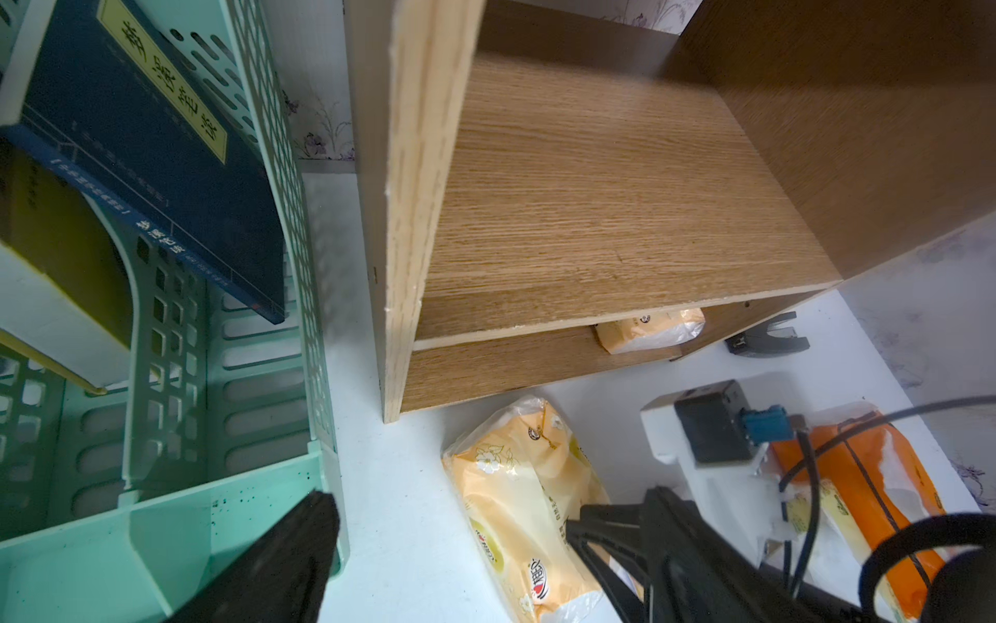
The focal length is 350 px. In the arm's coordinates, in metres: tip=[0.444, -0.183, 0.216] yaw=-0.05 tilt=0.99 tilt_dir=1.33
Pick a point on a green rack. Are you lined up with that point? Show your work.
Green rack: pixel (153, 474)
Where the gripper would land if it went straight down: (419, 506)
Offset right in the picture ≈ -0.148 m
Offset up in the picture ≈ 0.015 m
Picture right, in the arm's axes = (cos(yaw), sin(yaw)) = (cos(-0.05), sin(-0.05)) = (0.999, -0.050)
Picture up, in the arm's axes = (-sin(yaw), cos(yaw)) = (0.050, 0.999)
Move = offset right · picture right + offset up · picture up = -0.148 · (0.999, -0.050) + 0.015 · (0.050, 0.999) = (-0.147, 0.022) m
Goal = tip + move = (0.444, -0.183) + (-0.147, 0.022) = (0.297, -0.161) m
Distance to move = √((-0.147)² + 0.022²) = 0.149 m
Lined up (within 0.02 m)? 0.149 ≥ 0.02, so no
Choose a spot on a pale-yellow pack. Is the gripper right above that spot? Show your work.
Pale-yellow pack: pixel (520, 472)
Where the gripper would land if it went straight down: (419, 506)
Offset right in the picture ≈ 0.065 m
Offset up in the picture ≈ 0.020 m
Picture right, in the arm's axes = (cos(yaw), sin(yaw)) = (cos(-0.05), sin(-0.05)) = (0.999, -0.050)
Picture up, in the arm's axes = (-sin(yaw), cos(yaw)) = (0.050, 0.999)
Move = offset right · picture right + offset up · picture up = 0.065 · (0.999, -0.050) + 0.020 · (0.050, 0.999) = (0.066, 0.017) m
Goal = tip + move = (0.444, -0.183) + (0.066, 0.017) = (0.510, -0.166) m
Distance to move = √(0.066² + 0.017²) = 0.068 m
Lined up (within 0.02 m)? 0.068 ≥ 0.02, so no
